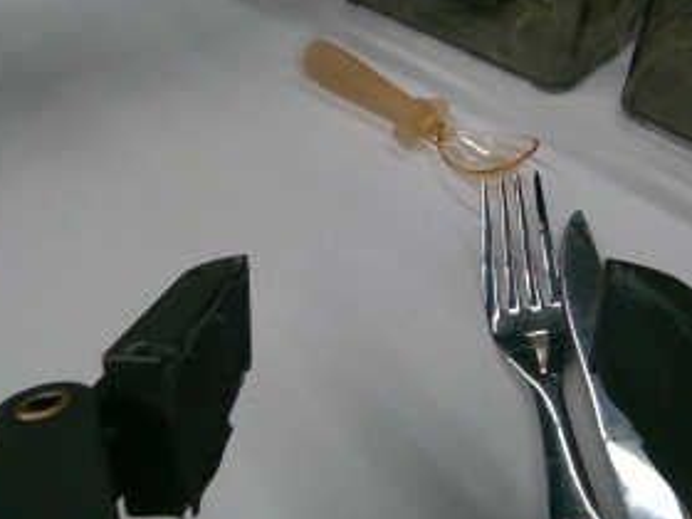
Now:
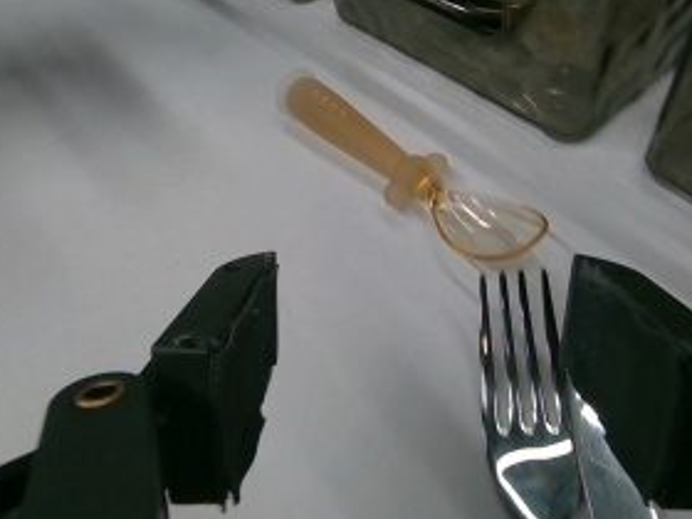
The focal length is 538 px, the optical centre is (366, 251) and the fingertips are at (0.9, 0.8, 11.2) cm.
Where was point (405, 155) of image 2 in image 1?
[410, 99]
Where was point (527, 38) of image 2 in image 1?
[517, 0]
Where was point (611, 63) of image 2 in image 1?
[589, 16]
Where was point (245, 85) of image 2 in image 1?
[262, 56]
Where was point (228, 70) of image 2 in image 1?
[246, 43]
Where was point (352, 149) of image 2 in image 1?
[362, 100]
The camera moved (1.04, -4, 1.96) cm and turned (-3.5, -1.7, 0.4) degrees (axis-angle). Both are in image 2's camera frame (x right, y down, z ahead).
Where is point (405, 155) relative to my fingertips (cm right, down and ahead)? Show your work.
Match in image 1: (410, 99)
Lens distortion: small
With the camera's turn undone = (410, 99) rotated by (3.5, 1.7, -0.4) degrees = (426, 62)
Disparity in y = 62 - 155 = -93 px
Pixels from centre = 62 - 251 = -189 px
Depth = (focal length * move down - pixels from centre * move ahead) / disparity = (538 * (-4) - (-189) * 1.96) / (-93) = (-2152 - (-370.44)) / (-93) = -1781.56 / (-93) = 19.2 cm
Right of the camera = (x - centre x) * depth / focal length = (405 - 366) * 19.2 / 538 = 1.4 cm
Down from the camera = (y - centre y) * depth / focal length = (155 - 251) * 19.2 / 538 = -3.4 cm
Offset = (right, down, depth) - fingertips = (1.4, -3.4, 19.2) - (0.9, 0.8, 11.2) = (0.5, -4.2, 8.0) cm
Between the fingers? no
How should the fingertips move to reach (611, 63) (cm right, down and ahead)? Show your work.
Match in image 1: (589, 16)
Lens distortion: small
With the camera's turn undone = (589, 16) rotated by (3.5, 1.7, -0.4) degrees = (613, -29)
Disparity in y = -29 - 63 = -92 px
Pixels from centre = -29 - 251 = -280 px
Depth = (focal length * move down - pixels from centre * move ahead) / disparity = (538 * (-4) - (-280) * 1.96) / (-92) = (-2152 - (-548.8)) / (-92) = -1603.2 / (-92) = 17.4 cm
Right of the camera = (x - centre x) * depth / focal length = (611 - 366) * 17.4 / 538 = 7.9 cm
Down from the camera = (y - centre y) * depth / focal length = (63 - 251) * 17.4 / 538 = -6.1 cm
Offset = (right, down, depth) - fingertips = (7.9, -6.1, 17.4) - (0.9, 0.8, 11.2) = (7.0, -6.9, 6.2) cm
Between the fingers? no
